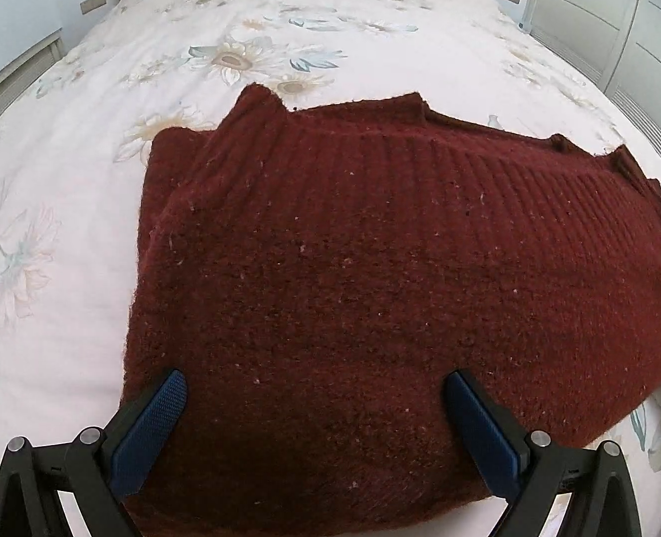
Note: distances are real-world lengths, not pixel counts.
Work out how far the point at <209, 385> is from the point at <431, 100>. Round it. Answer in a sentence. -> distance from the point at <209, 385> to the point at <431, 100> is roughly 29 centimetres
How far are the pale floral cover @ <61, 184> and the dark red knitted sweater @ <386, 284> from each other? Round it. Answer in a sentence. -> The distance separating the pale floral cover @ <61, 184> and the dark red knitted sweater @ <386, 284> is roughly 26 centimetres.
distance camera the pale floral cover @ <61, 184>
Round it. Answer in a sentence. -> The distance from the camera to the pale floral cover @ <61, 184> comes out to 17 centimetres.
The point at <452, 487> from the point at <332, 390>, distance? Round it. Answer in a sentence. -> The distance separating the point at <452, 487> and the point at <332, 390> is roughly 6 centimetres.
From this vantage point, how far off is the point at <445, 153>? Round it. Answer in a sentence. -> The range from the camera to the point at <445, 153> is 16 centimetres.
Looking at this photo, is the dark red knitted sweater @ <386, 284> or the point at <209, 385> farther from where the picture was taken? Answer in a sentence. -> Between the dark red knitted sweater @ <386, 284> and the point at <209, 385>, the more distant from the lens is the dark red knitted sweater @ <386, 284>.
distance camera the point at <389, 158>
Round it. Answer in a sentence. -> Seen from the camera, the point at <389, 158> lies at a depth of 15 centimetres.
